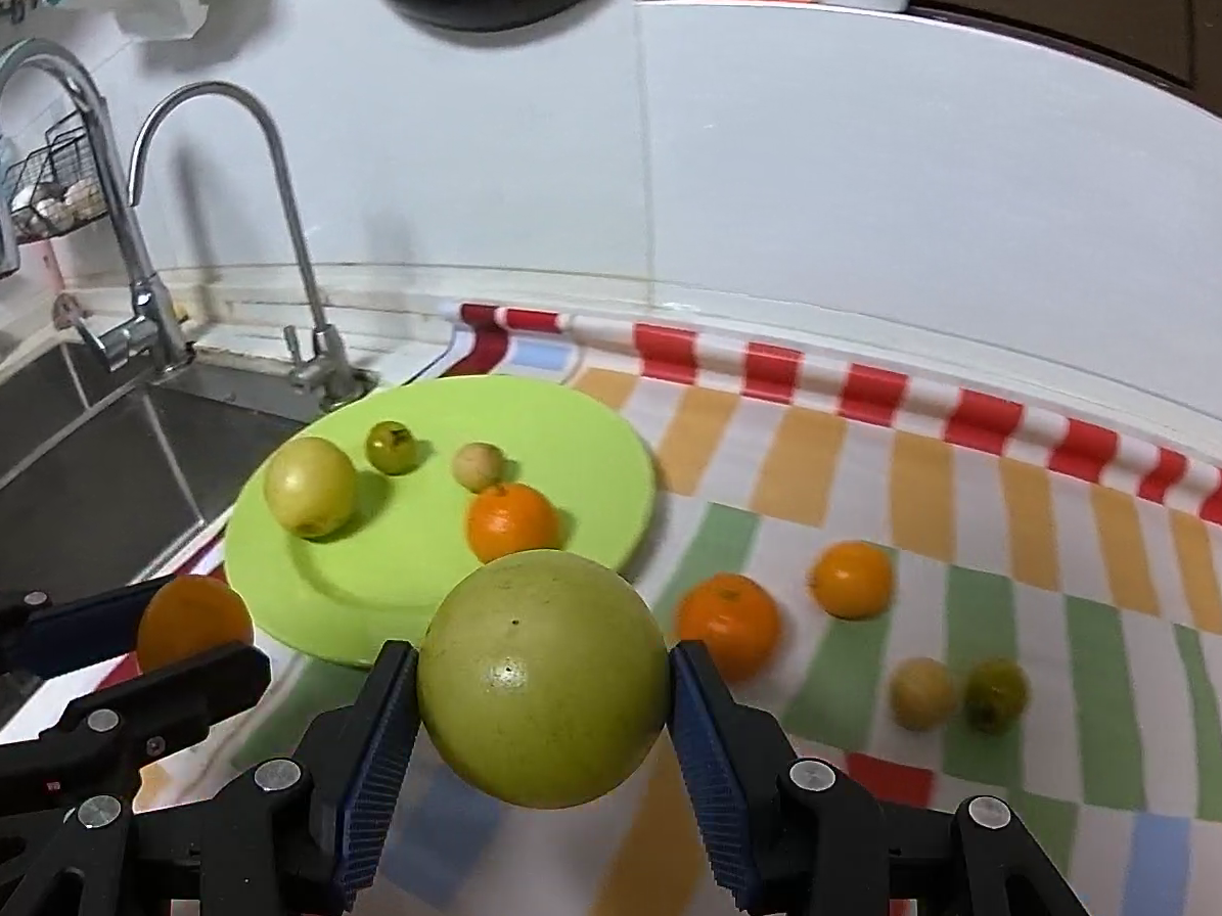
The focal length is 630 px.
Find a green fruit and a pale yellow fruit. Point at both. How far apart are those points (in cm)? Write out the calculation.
Green fruit: at (542, 655), depth ~ 10.0 cm
Pale yellow fruit: at (309, 485), depth ~ 29.0 cm
Offset across the image ~ 11.6 cm
Depth offset = 29.0 - 10.0 = 19.0 cm
Straight-line distance = sqrt(offset across the image**2 + depth offset**2) = sqrt(11.6**2 + 19.0**2) = 22.3 cm
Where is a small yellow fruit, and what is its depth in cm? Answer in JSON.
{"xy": [922, 692], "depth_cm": 18.9}
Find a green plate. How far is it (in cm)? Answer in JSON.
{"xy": [366, 586], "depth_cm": 28.4}
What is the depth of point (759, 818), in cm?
7.0
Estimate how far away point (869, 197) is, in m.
0.30
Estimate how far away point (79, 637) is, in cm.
13.2
